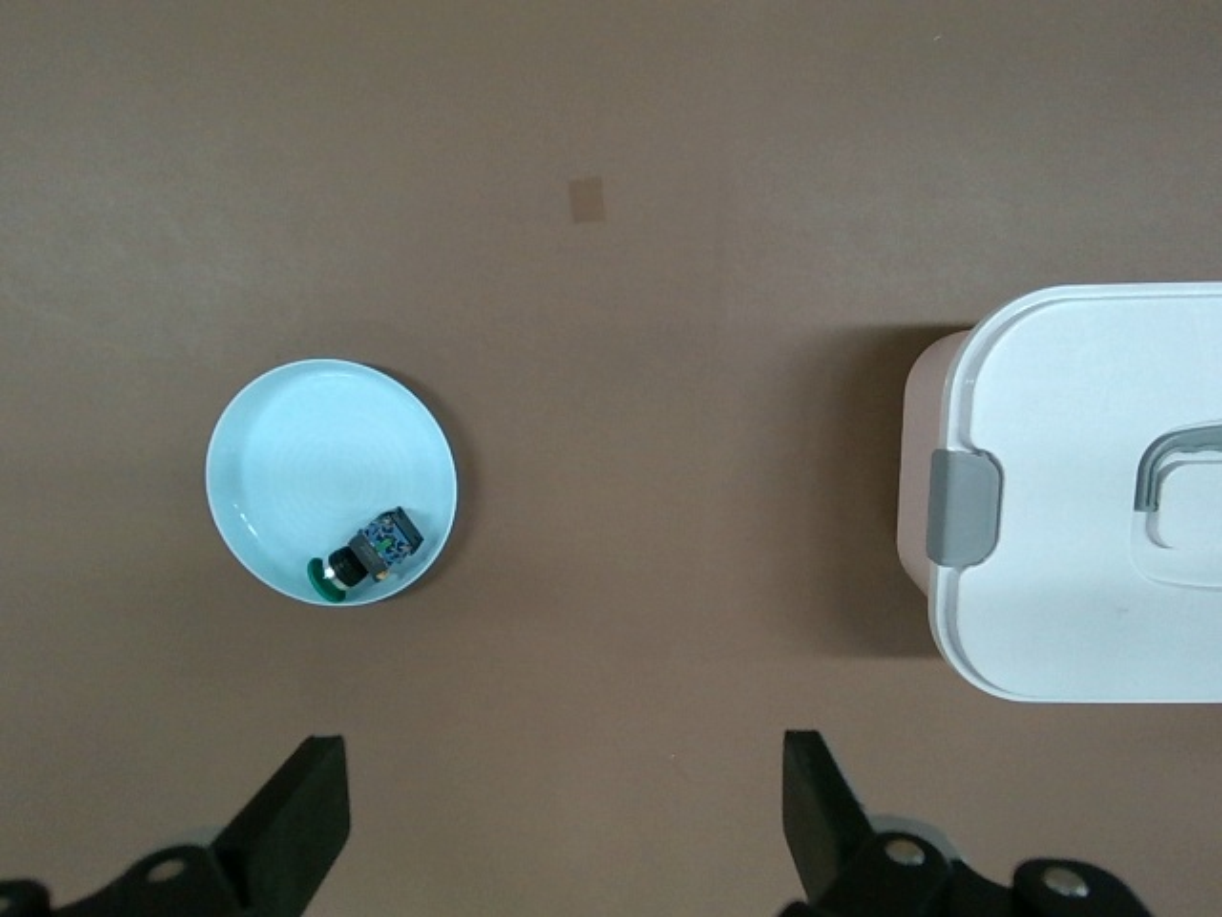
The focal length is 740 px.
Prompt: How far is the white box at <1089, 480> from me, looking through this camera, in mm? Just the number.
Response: 403

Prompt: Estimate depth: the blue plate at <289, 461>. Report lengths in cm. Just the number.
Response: 55.7

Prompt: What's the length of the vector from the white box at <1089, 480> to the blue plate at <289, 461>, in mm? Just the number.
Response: 530

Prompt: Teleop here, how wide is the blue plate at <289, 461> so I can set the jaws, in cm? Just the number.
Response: 18.7

